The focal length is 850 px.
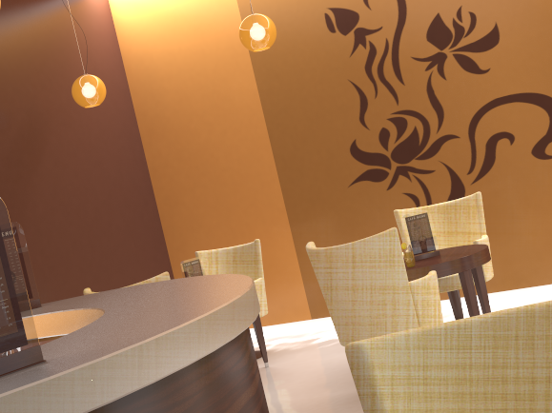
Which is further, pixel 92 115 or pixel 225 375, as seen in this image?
pixel 92 115

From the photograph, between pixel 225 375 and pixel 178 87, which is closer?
pixel 225 375

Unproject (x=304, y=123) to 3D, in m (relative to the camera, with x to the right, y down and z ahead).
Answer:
(0.27, -0.79, 8.00)

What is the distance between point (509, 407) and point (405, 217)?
4121 millimetres

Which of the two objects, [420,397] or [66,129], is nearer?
[420,397]

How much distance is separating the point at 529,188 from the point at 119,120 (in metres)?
4.16

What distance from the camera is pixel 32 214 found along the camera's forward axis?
7.41 meters

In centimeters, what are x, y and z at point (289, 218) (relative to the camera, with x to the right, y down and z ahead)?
(13, 12, 821)

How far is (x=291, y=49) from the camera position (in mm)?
7964

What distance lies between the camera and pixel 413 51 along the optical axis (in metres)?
7.38

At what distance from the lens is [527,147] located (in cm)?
699

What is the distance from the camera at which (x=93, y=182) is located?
821 centimetres

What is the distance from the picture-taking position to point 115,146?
8.60 metres

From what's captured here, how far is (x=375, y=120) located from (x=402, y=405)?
19.7 feet

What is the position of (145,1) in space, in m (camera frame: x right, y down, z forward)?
(-1.34, -2.11, 8.72)

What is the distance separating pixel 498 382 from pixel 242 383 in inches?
32.9

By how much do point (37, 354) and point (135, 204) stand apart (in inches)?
266

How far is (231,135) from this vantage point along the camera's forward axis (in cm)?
841

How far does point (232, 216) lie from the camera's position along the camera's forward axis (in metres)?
8.53

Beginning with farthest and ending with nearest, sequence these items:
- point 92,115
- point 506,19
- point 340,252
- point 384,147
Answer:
point 92,115 → point 384,147 → point 506,19 → point 340,252

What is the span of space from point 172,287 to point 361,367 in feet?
5.31

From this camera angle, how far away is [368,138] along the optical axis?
7.69 m

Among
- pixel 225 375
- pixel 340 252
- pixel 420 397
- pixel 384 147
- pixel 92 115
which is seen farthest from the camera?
pixel 92 115
